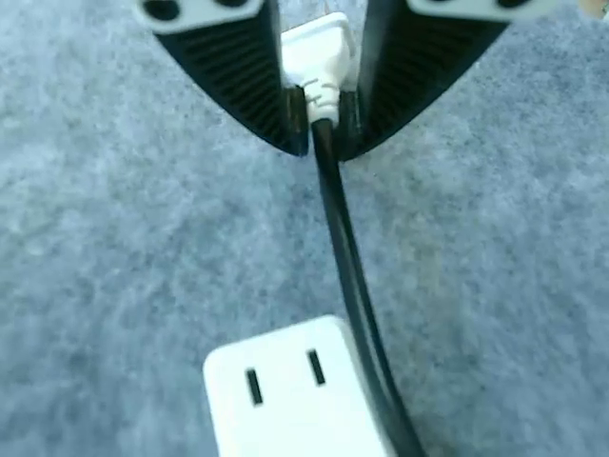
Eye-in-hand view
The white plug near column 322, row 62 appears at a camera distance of 12 cm.
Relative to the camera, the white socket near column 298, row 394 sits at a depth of 8 cm.
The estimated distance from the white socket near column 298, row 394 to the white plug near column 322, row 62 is 9 cm.
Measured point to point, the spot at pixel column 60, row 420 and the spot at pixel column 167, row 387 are 2 cm apart.
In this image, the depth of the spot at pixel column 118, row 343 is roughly 10 cm.
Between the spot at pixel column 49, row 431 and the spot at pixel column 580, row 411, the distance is 12 cm.
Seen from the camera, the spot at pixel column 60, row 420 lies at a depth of 9 cm.
